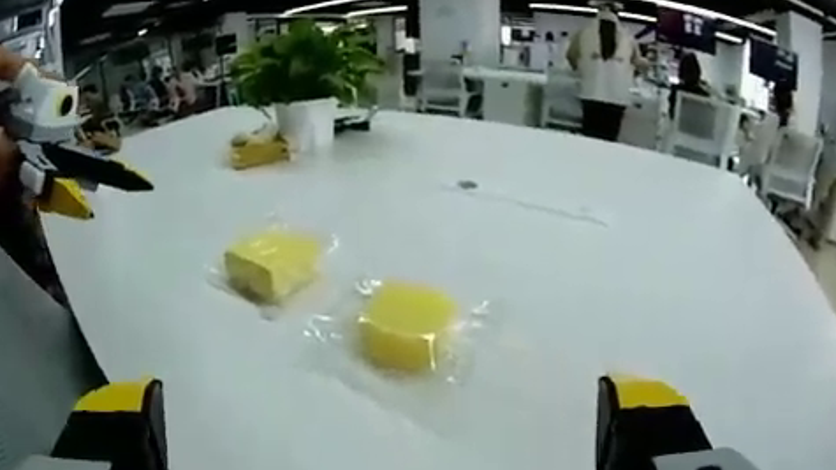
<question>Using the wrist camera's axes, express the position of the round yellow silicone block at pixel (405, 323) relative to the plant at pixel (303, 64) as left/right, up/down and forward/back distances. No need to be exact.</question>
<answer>186 mm right, 423 mm down, 470 mm back</answer>
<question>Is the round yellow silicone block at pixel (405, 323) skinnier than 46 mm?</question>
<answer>No</answer>
